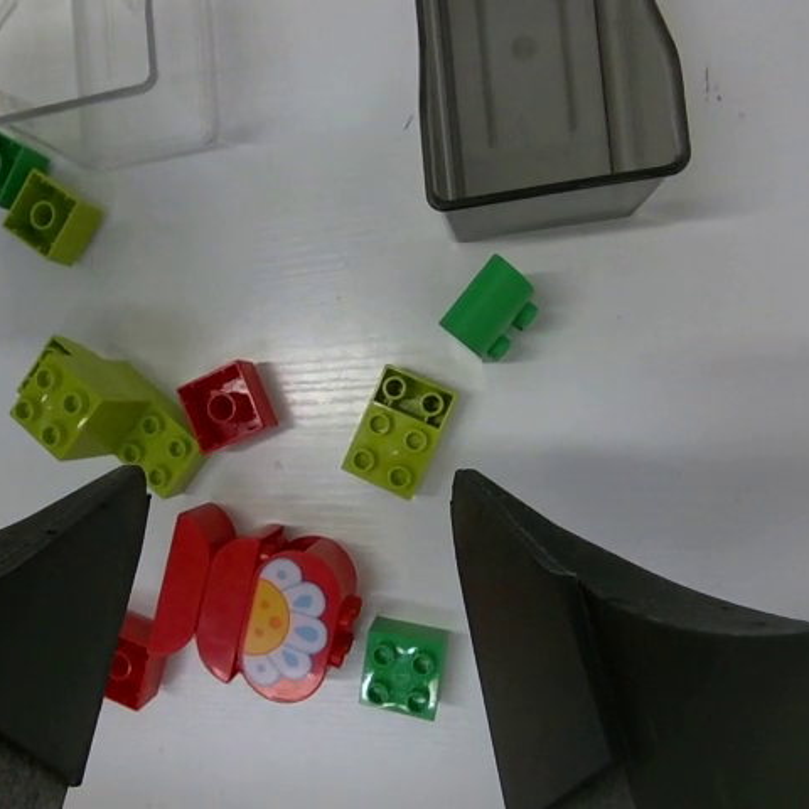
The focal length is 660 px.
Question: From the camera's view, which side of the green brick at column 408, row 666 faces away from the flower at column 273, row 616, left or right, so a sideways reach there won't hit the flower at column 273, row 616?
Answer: Right

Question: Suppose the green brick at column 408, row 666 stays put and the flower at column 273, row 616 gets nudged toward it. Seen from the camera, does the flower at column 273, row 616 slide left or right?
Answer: Right

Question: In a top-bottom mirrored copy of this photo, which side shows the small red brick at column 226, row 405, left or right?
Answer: Left

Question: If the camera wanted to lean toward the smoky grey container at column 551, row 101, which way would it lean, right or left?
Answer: Right

